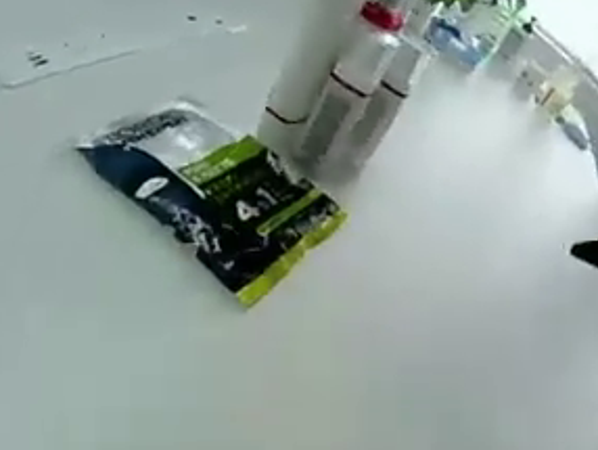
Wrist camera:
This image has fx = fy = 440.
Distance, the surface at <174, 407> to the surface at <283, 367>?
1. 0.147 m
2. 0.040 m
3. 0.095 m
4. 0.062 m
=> 4
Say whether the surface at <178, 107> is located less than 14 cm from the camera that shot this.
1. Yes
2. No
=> 2
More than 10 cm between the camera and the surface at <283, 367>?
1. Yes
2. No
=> 1
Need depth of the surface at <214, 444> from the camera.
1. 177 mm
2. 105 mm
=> 1
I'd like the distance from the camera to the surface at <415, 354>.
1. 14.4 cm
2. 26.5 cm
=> 2
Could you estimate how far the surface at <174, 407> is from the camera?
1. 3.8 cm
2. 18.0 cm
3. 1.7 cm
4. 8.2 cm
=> 2
